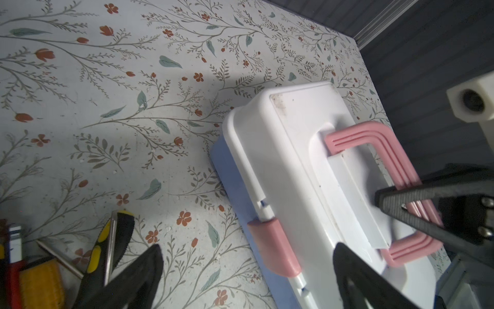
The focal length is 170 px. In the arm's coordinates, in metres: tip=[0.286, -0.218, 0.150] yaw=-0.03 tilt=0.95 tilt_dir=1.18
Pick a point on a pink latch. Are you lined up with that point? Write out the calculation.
Pink latch: at (419, 245)
Spot straight below the gripper: (195, 243)
Gap right in the image ≈ 0.172 m
Gap up in the image ≈ -0.002 m
Image right, in the arm's axes = (cos(yaw), sin(yaw)) = (cos(-0.03), sin(-0.03)) = (1.000, -0.030)
Image up, in the arm's axes = (-sin(yaw), cos(yaw)) = (0.030, 1.000)
Move = gap right × image right + gap up × image up = 0.172 × (1.000, -0.030) + (-0.002) × (0.030, 1.000) = (0.172, -0.007) m
New position = tip + move = (0.286, -0.218) + (0.172, -0.007) = (0.458, -0.225) m
Distance to move = √(0.172² + (-0.007)²) = 0.172 m
Lined up (within 0.02 m)? 0.172 ≥ 0.02, so no
